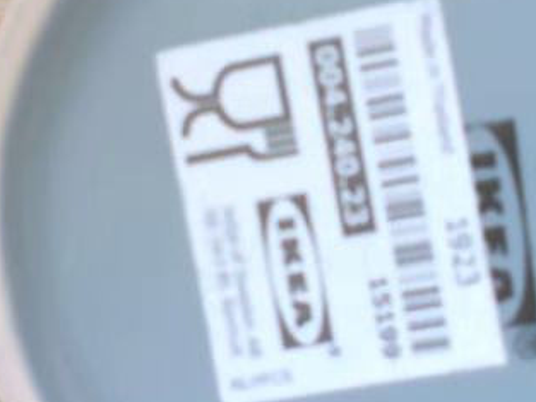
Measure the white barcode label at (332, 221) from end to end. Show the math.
Actual size ≈ 3.2 cm
Edge pixels: (296, 24), (363, 386)
Size in the image = √((363 - 296)² + (386 - 24)²) = 368 px
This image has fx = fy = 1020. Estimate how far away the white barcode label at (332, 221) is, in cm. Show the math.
Depth = focal length · actual size / size in the image = 1020 · 3.2 / 368 = 8.9 cm
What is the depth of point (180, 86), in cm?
9.2
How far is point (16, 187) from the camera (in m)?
0.09
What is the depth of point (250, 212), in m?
0.09
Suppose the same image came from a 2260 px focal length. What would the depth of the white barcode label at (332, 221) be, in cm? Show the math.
Depth = focal length · actual size / size in the image = 2260 · 3.2 / 368 = 19.7 cm
